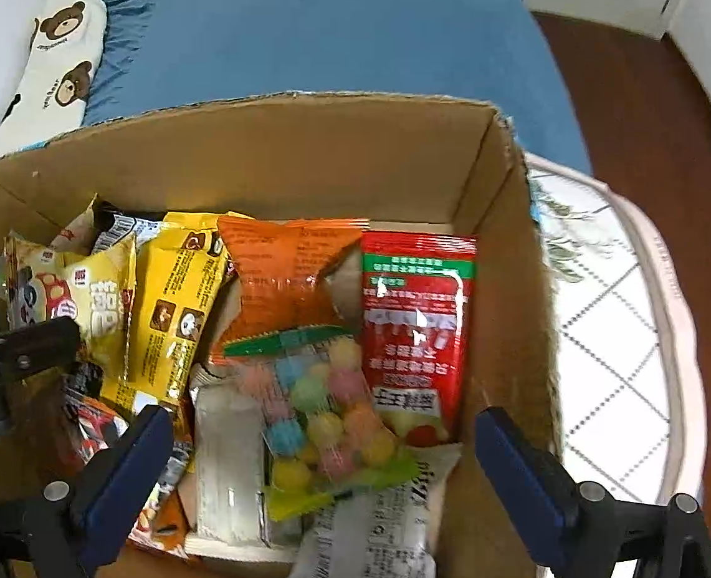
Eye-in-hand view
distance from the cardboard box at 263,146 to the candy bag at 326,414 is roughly 13.3 cm
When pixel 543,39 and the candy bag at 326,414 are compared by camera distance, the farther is pixel 543,39.
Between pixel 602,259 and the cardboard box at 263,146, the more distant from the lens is pixel 602,259.
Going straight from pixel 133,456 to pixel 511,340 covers 14.0 cm.
